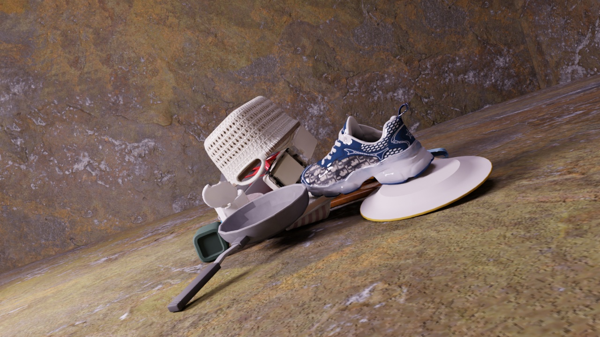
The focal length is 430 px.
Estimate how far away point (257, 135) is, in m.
0.95
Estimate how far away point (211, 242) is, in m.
0.85
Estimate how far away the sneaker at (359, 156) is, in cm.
80.1
